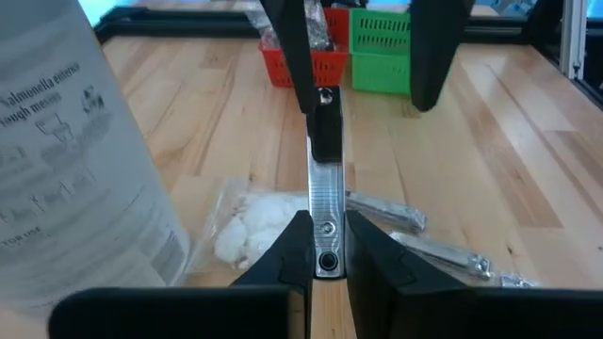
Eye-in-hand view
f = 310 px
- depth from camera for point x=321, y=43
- 414mm
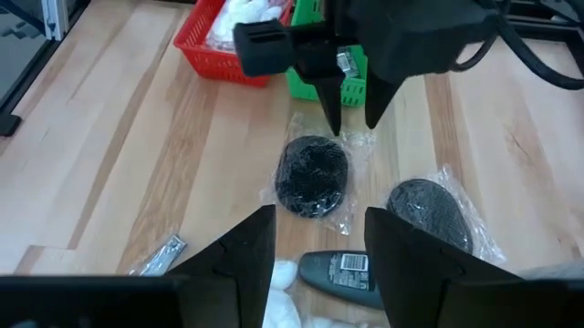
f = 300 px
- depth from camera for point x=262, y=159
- 326mm
